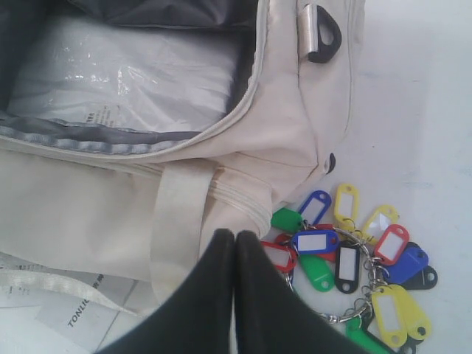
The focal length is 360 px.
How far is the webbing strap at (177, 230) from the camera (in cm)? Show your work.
Real size ≈ 3.7 cm
Edges: (151, 226), (200, 235)
Size in pixels = √((200 - 151)² + (235 - 226)²) = 50 px
Depth = focal length · real size / size in pixels = 360 · 3.7 / 50 = 26.6 cm
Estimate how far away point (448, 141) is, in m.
0.409
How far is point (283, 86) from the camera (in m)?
0.260
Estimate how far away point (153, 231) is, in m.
0.271
